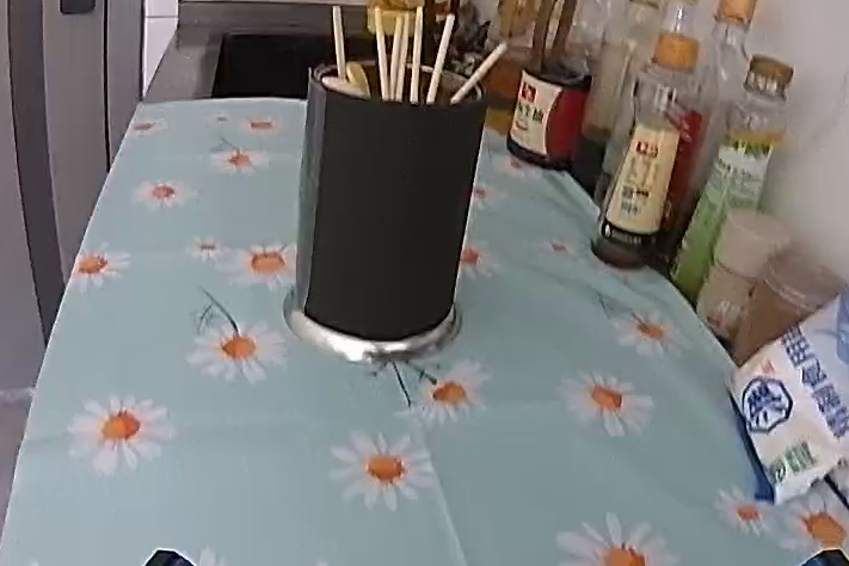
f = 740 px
I'd like the distance from the camera to the black utensil holder at <388, 219>. In cm, please. Roughly is fine. Use a full sentence.
=> The range from the camera to the black utensil holder at <388, 219> is 41 cm.
Can the hand, opened 5 cm, get around the black utensil holder at <388, 219>? Yes or no?
=> no
Along the viewing direction, how far away is the desk at <307, 511>? In cm, please. Roughly is fine. Use a full sentence.
=> From the lens, the desk at <307, 511> is about 35 cm away.
For this image, determine the depth of the blue-and-white bag at <844, 381>. In cm, please. Roughly is fine. Use a full sentence.
=> The picture puts the blue-and-white bag at <844, 381> at a depth of 42 cm.
